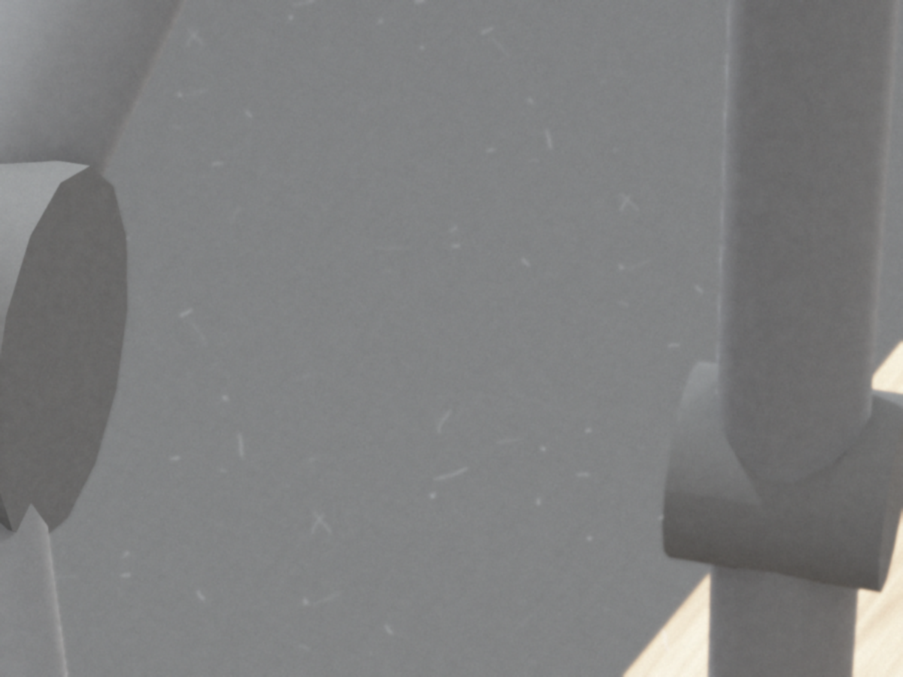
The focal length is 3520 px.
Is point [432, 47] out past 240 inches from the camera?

No

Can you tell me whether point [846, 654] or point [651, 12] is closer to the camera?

Point [846, 654]

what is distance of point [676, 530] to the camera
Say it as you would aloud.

Thirty-six inches

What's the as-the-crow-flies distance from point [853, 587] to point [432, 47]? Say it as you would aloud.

Seventy-three inches

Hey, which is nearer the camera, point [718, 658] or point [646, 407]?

Point [718, 658]

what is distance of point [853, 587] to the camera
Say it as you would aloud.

Thirty-six inches

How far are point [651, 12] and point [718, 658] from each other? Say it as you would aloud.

Seventy-two inches

